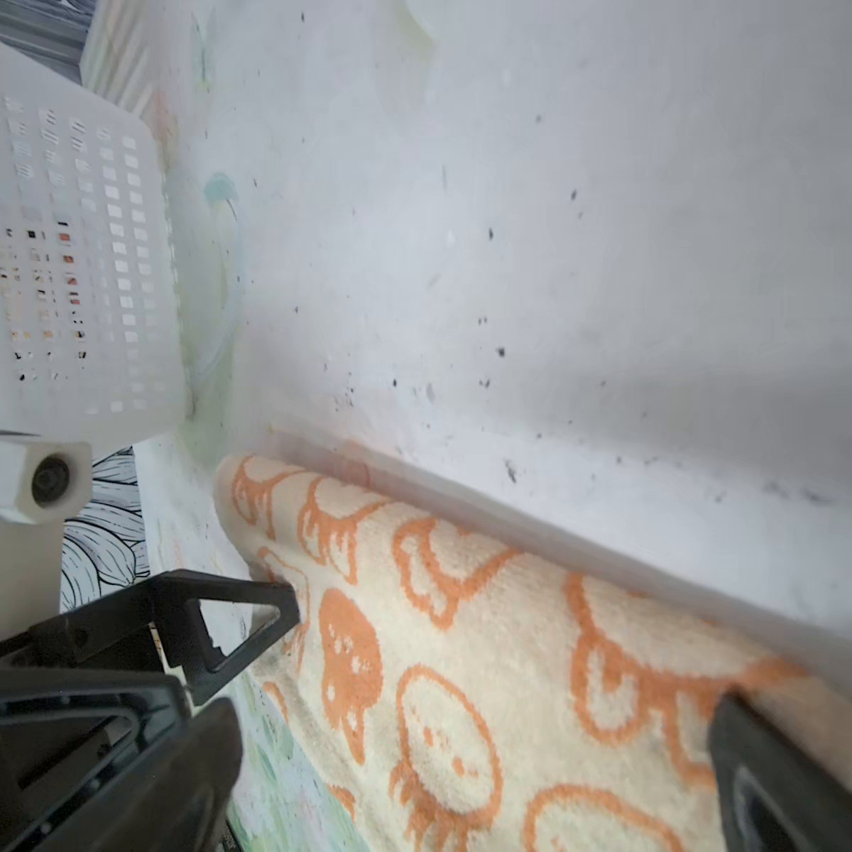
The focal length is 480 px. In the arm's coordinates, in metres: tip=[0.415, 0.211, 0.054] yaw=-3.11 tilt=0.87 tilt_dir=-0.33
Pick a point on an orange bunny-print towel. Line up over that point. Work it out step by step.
Orange bunny-print towel: pixel (490, 694)
Going straight down, the gripper lands at: (558, 661)
Offset right in the picture ≈ -0.021 m
Offset up in the picture ≈ -0.018 m
Picture right, in the arm's axes = (cos(yaw), sin(yaw)) = (cos(-3.11), sin(-3.11)) = (-1.000, -0.032)
Picture up, in the arm's axes = (-sin(yaw), cos(yaw)) = (0.032, -1.000)
Move = offset right × picture right + offset up × picture up = -0.021 × (-1.000, -0.032) + (-0.018) × (0.032, -1.000) = (0.020, 0.019) m
Goal = tip + move = (0.415, 0.211) + (0.020, 0.019) = (0.435, 0.230) m
Length of the move = √(0.020² + 0.019²) = 0.028 m
Already lined up (within 0.02 m)? 0.028 ≥ 0.02, so no
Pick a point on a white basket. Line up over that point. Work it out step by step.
White basket: pixel (45, 157)
Going straight down, the gripper lands at: (558, 661)
Offset right in the picture ≈ -0.323 m
Offset up in the picture ≈ 0.169 m
Picture right, in the arm's axes = (cos(yaw), sin(yaw)) = (cos(-3.11), sin(-3.11)) = (-1.000, -0.032)
Picture up, in the arm's axes = (-sin(yaw), cos(yaw)) = (0.032, -1.000)
Move = offset right × picture right + offset up × picture up = -0.323 × (-1.000, -0.032) + 0.169 × (0.032, -1.000) = (0.328, -0.159) m
Goal = tip + move = (0.415, 0.211) + (0.328, -0.159) = (0.743, 0.052) m
Length of the move = √(0.328² + (-0.159)²) = 0.365 m
Already lined up (within 0.02 m)? 0.365 ≥ 0.02, so no
